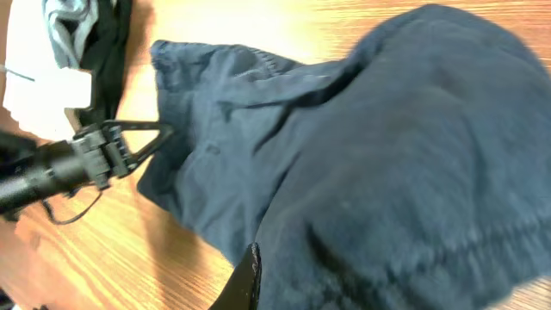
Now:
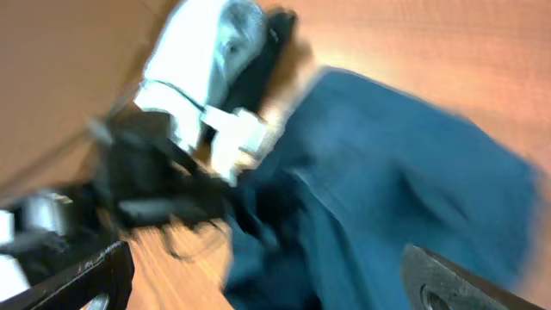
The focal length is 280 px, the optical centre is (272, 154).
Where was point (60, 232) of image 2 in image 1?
out of view
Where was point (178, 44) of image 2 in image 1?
[23, 33]
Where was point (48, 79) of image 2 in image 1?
out of view
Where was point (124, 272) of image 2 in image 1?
on the gripper
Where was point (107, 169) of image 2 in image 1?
out of view
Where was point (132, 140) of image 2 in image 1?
out of view
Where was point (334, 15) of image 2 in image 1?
out of view
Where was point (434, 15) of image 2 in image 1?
out of view
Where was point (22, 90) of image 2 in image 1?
out of view
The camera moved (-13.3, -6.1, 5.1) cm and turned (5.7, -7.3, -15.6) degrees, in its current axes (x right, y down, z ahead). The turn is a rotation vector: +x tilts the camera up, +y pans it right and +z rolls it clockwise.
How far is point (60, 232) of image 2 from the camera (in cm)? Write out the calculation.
Match in image 1: out of view, so can't triangulate
Depth by eye ≈ 21.8 cm
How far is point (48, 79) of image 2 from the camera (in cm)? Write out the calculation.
Match in image 1: out of view, so can't triangulate
Depth by eye ≈ 68.0 cm
